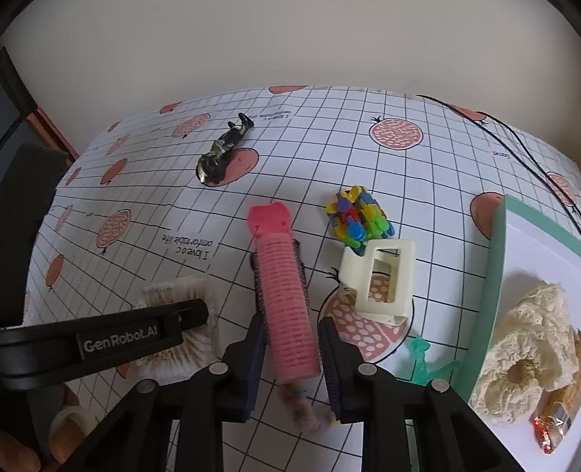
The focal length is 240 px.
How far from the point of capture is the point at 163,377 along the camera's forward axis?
0.448 ft

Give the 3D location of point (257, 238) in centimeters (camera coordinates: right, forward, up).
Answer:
(-2.0, 14.6, -0.2)

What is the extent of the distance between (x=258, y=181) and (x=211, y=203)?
53mm

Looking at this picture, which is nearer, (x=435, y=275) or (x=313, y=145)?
(x=435, y=275)

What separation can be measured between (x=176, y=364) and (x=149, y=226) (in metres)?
0.172

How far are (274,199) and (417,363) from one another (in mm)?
181

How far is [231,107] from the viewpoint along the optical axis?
1.206 feet

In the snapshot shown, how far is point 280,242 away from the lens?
14.1 cm

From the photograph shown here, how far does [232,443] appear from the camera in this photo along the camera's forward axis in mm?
120

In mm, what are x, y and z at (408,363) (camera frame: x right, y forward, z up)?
(78, 130, -82)

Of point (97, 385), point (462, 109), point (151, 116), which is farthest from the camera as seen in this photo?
point (151, 116)

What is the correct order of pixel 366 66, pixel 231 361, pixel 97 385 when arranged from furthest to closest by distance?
1. pixel 366 66
2. pixel 97 385
3. pixel 231 361

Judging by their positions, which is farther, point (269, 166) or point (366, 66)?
point (366, 66)

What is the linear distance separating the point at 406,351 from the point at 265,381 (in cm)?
9.7

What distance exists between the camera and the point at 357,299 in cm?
14.0

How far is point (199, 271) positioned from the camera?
0.663 feet

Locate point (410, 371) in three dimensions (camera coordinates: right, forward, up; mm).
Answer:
(79, 127, -86)

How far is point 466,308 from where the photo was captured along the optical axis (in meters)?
0.139

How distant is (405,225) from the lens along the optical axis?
0.185m

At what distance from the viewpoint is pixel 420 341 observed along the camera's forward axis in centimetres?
12.4

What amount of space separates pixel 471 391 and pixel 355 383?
87 millimetres

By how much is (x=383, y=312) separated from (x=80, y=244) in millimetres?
416

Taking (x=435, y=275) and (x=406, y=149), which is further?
(x=406, y=149)
